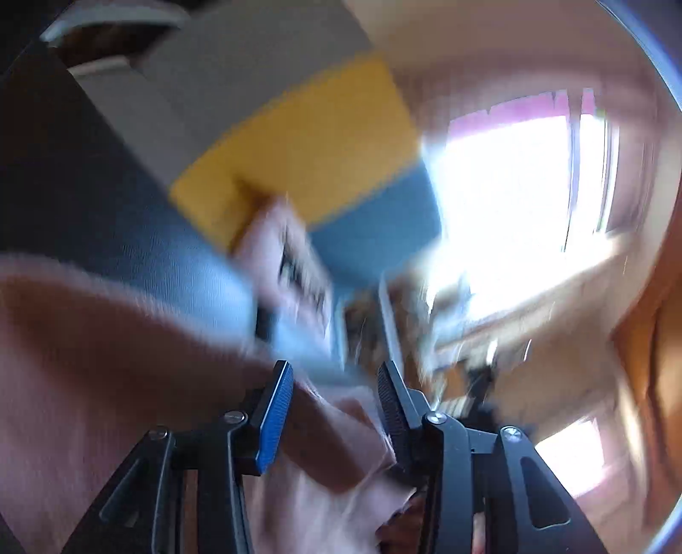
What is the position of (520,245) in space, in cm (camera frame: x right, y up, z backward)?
(116.8, 31.1, -136.7)

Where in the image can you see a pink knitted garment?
[107, 362]

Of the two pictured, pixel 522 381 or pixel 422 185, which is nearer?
pixel 422 185

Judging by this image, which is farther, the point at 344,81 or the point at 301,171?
the point at 301,171

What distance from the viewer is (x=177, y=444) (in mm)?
61

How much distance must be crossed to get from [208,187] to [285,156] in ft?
0.718

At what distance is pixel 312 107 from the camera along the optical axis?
1.743 feet

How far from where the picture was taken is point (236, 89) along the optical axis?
452 mm

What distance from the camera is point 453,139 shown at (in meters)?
0.771

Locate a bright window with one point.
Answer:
[512,183]

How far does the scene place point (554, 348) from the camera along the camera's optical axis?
88.96 inches

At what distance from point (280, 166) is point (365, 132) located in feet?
0.813

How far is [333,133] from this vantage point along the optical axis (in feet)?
1.962

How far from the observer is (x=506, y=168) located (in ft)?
3.232

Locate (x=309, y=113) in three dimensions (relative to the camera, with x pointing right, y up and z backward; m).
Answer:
(-0.071, 0.450, -0.542)

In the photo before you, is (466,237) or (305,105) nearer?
(305,105)

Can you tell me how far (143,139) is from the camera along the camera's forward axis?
0.359 m

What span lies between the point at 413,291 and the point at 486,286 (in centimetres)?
58.4

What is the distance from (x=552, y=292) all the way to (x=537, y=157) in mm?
1391

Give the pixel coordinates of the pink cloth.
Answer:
(341, 435)
